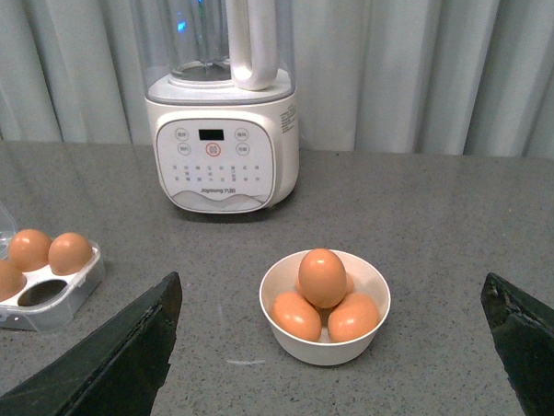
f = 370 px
Input: For a grab at the centre of this view, which way would the grab be too far relative to the brown egg near (x=29, y=245), left or right?
Output: Right.
Input: Which half of the photo should I crop off to remove the brown egg near (x=29, y=245), left or right?
Output: Left.
